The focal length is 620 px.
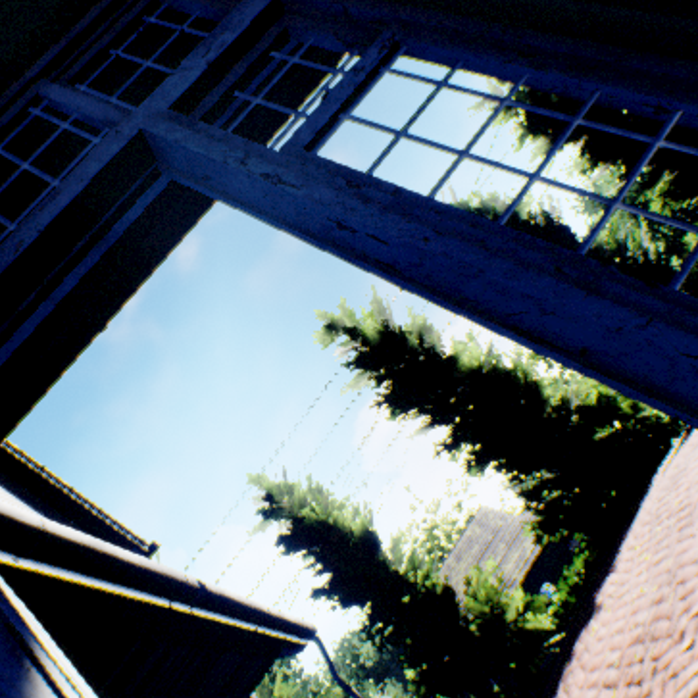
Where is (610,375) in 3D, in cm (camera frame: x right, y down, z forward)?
(47, 5, 123)

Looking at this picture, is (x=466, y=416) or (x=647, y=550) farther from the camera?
(x=466, y=416)

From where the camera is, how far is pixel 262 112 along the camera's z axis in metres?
3.59

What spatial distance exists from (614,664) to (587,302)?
580 cm

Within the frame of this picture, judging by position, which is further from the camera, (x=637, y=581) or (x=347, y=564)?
(x=347, y=564)

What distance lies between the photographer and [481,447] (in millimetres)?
17922

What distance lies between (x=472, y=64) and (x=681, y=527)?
6072 millimetres

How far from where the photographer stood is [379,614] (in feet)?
53.4

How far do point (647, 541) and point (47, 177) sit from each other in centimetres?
768

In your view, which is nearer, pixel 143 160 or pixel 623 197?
pixel 143 160

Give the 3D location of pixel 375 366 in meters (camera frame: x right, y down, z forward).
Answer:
(0.69, 0.49, 19.56)

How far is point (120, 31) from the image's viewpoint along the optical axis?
2.09 meters

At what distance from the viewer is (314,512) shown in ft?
57.3

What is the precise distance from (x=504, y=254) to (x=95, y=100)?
4.56 feet

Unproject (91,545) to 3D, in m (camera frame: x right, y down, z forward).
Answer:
(-1.84, 1.39, 4.19)

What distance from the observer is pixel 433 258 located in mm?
1309

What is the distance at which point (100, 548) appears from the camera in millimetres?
4304

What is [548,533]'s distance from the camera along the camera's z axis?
55.3 ft

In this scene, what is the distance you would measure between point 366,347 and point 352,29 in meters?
17.5

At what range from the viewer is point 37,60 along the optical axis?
198 centimetres

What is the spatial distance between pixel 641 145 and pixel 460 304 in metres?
22.7

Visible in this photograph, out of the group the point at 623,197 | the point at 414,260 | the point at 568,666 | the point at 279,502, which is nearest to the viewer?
the point at 414,260

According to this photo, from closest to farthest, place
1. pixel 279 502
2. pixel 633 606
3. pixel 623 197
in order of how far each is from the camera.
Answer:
pixel 633 606, pixel 279 502, pixel 623 197
